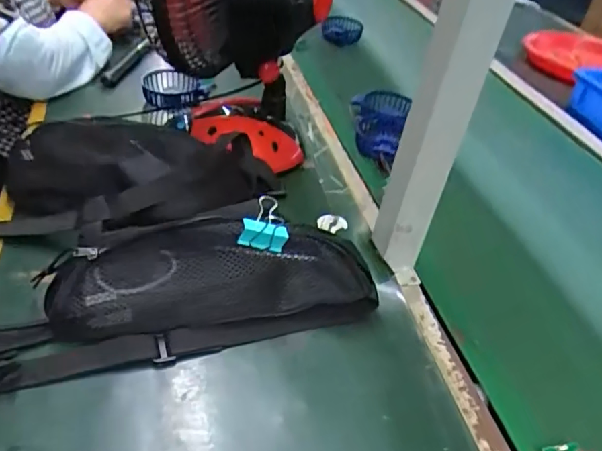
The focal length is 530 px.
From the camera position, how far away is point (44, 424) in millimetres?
384

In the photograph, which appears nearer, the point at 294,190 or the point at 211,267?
the point at 211,267

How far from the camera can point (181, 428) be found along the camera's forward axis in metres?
0.40

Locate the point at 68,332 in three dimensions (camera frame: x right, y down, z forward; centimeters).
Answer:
(-19.9, 9.2, 44.1)

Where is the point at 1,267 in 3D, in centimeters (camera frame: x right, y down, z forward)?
(-29.3, 4.1, 49.9)

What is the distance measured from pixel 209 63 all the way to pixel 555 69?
919 millimetres

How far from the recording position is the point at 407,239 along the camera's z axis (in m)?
0.53

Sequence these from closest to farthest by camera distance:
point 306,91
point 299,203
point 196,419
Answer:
point 196,419
point 299,203
point 306,91

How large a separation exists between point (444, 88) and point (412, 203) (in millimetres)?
117

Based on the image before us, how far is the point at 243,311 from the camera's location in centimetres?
47.4

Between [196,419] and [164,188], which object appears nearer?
[196,419]

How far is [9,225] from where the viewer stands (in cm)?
54.1

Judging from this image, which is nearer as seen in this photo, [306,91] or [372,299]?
[372,299]

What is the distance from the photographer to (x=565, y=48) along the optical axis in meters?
1.20

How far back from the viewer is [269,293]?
1.575 ft

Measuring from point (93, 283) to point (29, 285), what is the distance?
0.247 ft

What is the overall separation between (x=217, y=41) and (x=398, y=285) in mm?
319

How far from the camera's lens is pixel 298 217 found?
64.8 cm

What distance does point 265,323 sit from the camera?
47.4 centimetres

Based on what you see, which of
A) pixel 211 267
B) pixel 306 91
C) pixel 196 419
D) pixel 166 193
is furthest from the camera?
pixel 306 91

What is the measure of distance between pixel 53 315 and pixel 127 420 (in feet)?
0.38

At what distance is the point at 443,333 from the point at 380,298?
0.07 m

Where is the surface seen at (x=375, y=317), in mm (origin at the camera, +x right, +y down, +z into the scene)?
(69, 86, 497)
